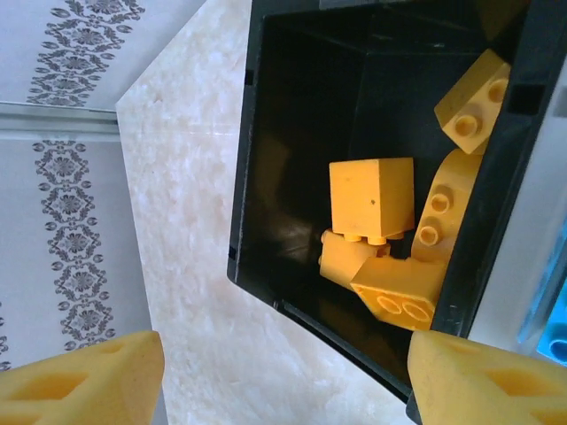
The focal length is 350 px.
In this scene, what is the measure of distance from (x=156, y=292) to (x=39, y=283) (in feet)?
0.57

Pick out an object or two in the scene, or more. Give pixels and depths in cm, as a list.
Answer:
- black bin (292, 133): 17.9 cm

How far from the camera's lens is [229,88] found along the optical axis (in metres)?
0.30

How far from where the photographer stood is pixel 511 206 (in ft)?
0.31

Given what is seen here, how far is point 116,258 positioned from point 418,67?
0.54 meters

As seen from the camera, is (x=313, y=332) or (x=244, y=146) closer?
(x=244, y=146)

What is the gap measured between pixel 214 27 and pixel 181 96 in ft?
0.28

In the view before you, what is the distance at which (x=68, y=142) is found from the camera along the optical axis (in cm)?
53.9

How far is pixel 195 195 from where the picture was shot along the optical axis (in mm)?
373

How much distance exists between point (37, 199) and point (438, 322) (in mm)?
571

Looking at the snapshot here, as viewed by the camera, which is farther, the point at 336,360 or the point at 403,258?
the point at 336,360

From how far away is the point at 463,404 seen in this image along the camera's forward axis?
0.07 meters

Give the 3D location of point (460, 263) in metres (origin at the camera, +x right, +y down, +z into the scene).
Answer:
(0.054, 0.014, 0.105)

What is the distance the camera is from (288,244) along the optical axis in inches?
8.00

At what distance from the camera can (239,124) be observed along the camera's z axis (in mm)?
300

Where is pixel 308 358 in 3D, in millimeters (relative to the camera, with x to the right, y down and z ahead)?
(20, 111, 272)

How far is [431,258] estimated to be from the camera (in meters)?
0.16

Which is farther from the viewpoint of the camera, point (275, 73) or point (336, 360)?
point (336, 360)
